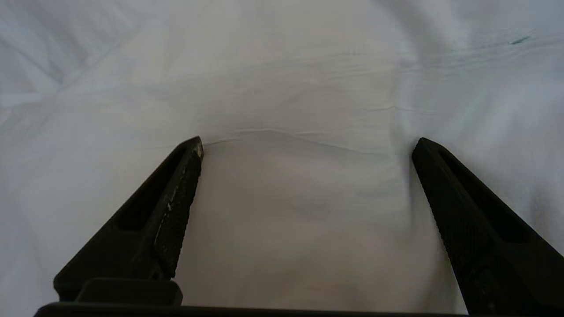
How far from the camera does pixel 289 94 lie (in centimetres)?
13.8

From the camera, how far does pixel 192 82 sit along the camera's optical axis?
0.487 feet

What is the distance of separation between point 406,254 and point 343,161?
0.152 ft

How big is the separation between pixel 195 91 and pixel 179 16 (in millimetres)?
47

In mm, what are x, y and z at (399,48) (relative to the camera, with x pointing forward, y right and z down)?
(131, 54, -52)

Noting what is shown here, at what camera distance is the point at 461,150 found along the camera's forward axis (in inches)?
4.69

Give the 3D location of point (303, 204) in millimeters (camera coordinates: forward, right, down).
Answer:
(128, 9, 19)

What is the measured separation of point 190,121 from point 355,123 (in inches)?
3.19

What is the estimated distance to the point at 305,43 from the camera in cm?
14.3

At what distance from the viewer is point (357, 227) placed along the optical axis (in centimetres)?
12.3

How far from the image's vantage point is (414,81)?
0.418ft

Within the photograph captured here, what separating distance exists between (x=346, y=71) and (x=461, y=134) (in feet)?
0.188

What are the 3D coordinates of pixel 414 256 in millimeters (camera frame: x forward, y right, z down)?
(117, 54, 39)

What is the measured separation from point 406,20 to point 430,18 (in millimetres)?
10

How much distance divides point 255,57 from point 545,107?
0.420 feet

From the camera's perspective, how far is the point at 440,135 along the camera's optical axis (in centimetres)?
12.2

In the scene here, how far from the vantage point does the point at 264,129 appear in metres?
0.136

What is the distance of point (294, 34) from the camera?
0.145 meters
